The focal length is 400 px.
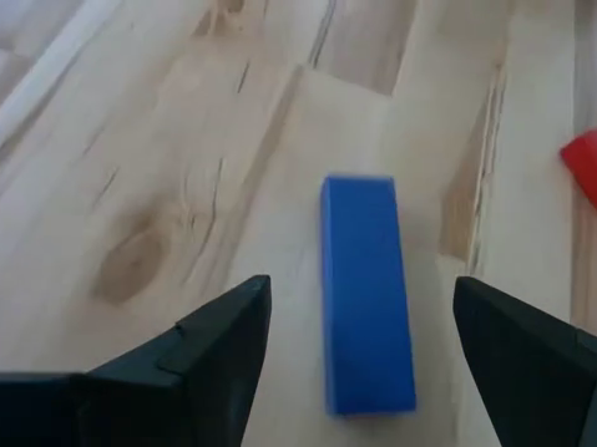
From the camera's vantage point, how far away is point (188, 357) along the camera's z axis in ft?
0.211

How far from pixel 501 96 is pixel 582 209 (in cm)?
6.6

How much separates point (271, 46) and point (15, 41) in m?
0.099

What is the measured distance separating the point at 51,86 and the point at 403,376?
6.44 inches

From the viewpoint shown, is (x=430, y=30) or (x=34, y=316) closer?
(x=34, y=316)

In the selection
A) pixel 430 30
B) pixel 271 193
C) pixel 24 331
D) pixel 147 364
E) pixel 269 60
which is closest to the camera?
pixel 147 364

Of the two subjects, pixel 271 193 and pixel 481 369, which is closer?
pixel 481 369

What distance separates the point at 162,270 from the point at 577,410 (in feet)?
0.391

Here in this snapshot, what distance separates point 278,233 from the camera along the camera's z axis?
148mm

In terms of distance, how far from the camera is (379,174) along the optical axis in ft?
0.535

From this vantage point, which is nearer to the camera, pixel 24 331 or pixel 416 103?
pixel 24 331

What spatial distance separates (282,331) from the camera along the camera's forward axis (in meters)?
0.134

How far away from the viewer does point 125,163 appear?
15.1 centimetres

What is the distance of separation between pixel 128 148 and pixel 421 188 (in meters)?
0.114

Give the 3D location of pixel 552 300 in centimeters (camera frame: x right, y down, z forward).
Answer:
(10.0, 3.1, 15.0)

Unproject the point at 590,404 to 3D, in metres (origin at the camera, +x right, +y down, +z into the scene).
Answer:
(0.044, 0.028, 0.057)

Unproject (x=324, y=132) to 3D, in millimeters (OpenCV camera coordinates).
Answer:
(11, -38, 168)

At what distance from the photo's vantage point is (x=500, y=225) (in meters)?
0.161

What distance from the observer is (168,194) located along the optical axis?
14.9 cm

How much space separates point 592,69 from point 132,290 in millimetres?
251

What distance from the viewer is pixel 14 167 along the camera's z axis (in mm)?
146

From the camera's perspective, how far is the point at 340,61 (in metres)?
0.185

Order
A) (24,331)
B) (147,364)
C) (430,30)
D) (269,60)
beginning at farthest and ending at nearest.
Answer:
(430,30) → (269,60) → (24,331) → (147,364)
